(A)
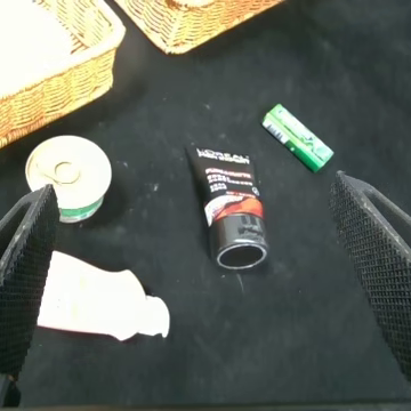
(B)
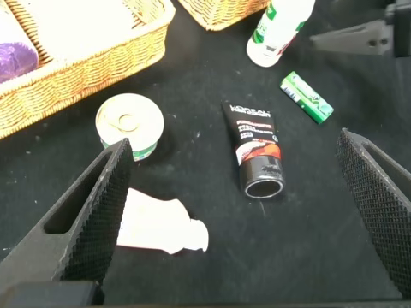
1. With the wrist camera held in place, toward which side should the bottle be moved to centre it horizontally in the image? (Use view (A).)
right
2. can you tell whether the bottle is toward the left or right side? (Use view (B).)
right
